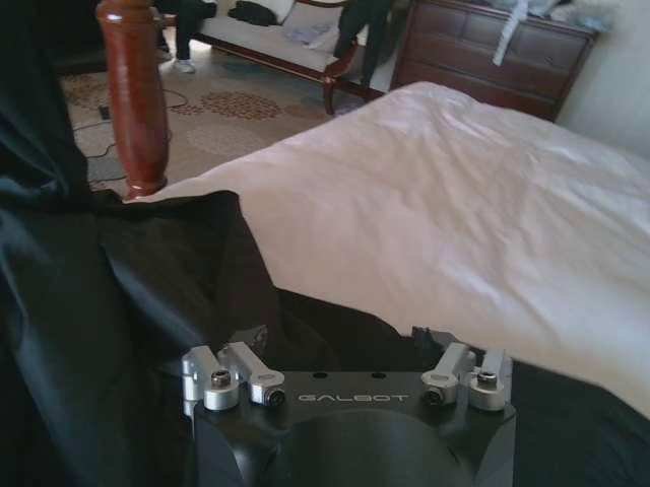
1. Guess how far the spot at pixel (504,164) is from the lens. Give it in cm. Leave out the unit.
95
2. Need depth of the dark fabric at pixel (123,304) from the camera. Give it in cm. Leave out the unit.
32
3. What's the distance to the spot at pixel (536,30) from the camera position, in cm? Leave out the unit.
241
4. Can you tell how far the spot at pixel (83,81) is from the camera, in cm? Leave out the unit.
273
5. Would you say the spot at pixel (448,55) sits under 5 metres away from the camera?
Yep.
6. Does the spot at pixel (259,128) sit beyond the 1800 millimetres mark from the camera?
Yep.
